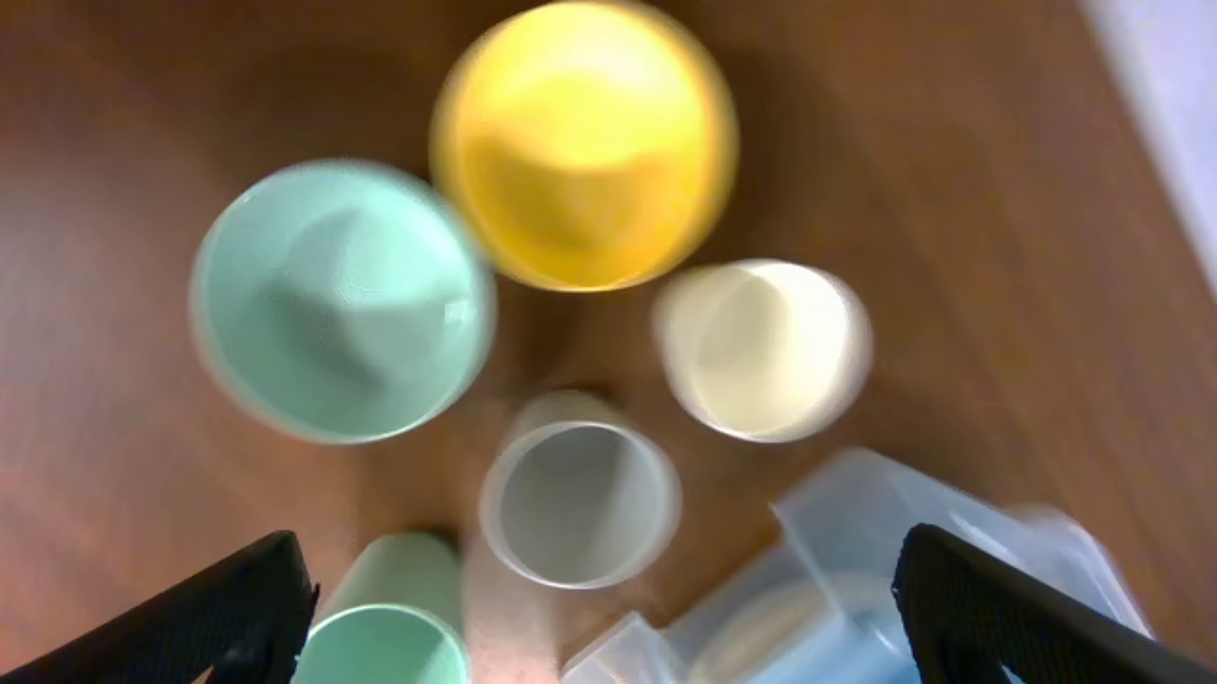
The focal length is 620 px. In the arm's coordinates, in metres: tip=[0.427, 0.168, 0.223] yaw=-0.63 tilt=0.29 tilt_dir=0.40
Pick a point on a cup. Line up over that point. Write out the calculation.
Cup: pixel (763, 325)
Spot straight below the gripper: (540, 316)
Error right in the picture ≈ 0.117 m
Error up in the picture ≈ -0.005 m
Picture right, in the arm's axes = (cos(yaw), sin(yaw)) = (cos(-0.63), sin(-0.63)) = (0.808, -0.589)
Picture up, in the arm's axes = (-sin(yaw), cos(yaw)) = (0.589, 0.808)
Move = error right × picture right + error up × picture up = 0.117 × (0.808, -0.589) + (-0.005) × (0.589, 0.808) = (0.092, -0.073) m
Target = tip + move = (0.427, 0.168) + (0.092, -0.073) = (0.519, 0.095) m
Distance to move = √(0.092² + (-0.073)²) = 0.117 m
Lined up before moving (within 0.02 m)? 0.117 ≥ 0.02, so no
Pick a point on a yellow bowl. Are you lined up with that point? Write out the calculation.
Yellow bowl: pixel (584, 124)
Spot straight below the gripper: (540, 316)
Error right in the picture ≈ 0.021 m
Error up in the picture ≈ 0.095 m
Picture right, in the arm's axes = (cos(yaw), sin(yaw)) = (cos(-0.63), sin(-0.63)) = (0.808, -0.589)
Picture up, in the arm's axes = (-sin(yaw), cos(yaw)) = (0.589, 0.808)
Move = error right × picture right + error up × picture up = 0.021 × (0.808, -0.589) + 0.095 × (0.589, 0.808) = (0.073, 0.064) m
Target = tip + move = (0.427, 0.168) + (0.073, 0.064) = (0.500, 0.232) m
Distance to move = √(0.073² + 0.064²) = 0.097 m
Lined up (within 0.02 m)? 0.097 ≥ 0.02, so no
